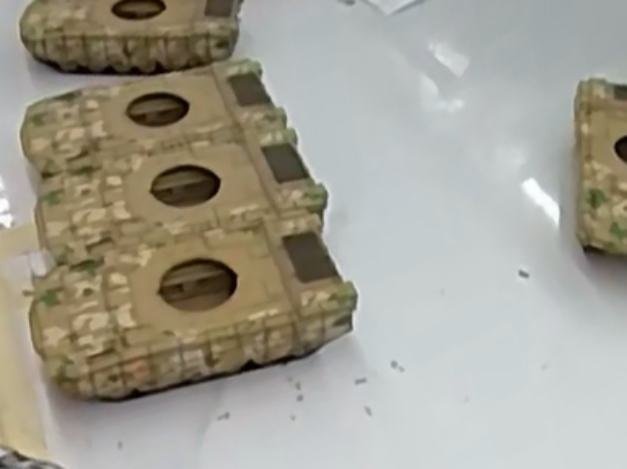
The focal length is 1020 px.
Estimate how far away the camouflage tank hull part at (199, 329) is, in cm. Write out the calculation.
Edges: (33, 349), (343, 276)
Real size ≈ 10.3 cm
Size in the image = sqrt((343 - 33)^2 + (349 - 276)^2) = 318 px
Distance from the camera = focal length * real size / size in the image = 1020 * 10.3 / 318 = 33.0 cm
